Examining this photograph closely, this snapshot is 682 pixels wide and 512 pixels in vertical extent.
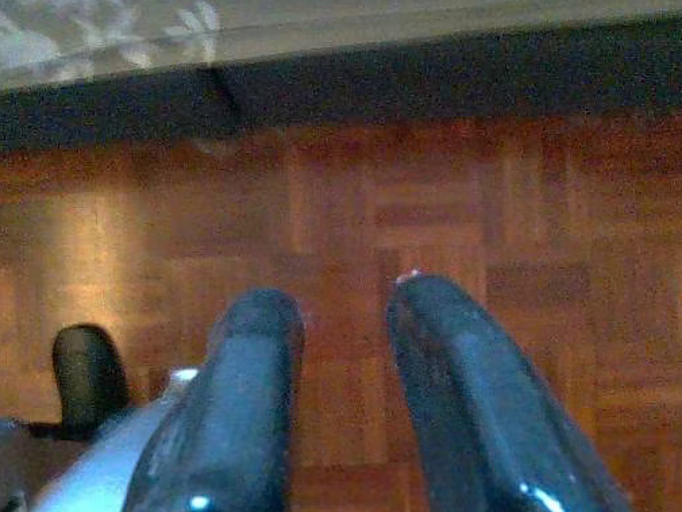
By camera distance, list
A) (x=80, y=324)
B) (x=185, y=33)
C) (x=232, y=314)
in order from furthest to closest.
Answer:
1. (x=80, y=324)
2. (x=185, y=33)
3. (x=232, y=314)

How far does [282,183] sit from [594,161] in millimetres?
377

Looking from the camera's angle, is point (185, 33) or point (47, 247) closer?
point (185, 33)

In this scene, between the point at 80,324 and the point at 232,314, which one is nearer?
the point at 232,314

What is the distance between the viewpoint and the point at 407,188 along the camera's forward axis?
648 mm

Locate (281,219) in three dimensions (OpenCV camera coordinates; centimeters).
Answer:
(-7.1, -4.3, 64.6)

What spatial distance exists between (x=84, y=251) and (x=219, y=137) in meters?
0.21

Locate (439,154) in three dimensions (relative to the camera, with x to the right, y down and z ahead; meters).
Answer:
(0.117, -0.120, 0.648)

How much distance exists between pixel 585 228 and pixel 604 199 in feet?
0.14

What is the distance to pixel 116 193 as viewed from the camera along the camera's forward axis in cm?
63.8

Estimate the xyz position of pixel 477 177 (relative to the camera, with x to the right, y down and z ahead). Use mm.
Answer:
(162, -93, 649)

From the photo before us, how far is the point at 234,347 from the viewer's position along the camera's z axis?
0.228ft

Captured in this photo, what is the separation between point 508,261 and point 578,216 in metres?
0.10

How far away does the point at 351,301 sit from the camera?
0.65 m

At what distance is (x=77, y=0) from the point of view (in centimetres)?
36.3

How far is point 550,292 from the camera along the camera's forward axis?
0.66 m

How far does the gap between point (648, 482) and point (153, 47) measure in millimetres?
742

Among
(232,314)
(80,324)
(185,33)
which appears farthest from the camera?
(80,324)

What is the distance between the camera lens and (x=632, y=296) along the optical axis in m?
0.67

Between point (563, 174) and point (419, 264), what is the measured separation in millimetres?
204

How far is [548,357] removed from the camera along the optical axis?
2.194 feet

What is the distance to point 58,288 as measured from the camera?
0.64 meters
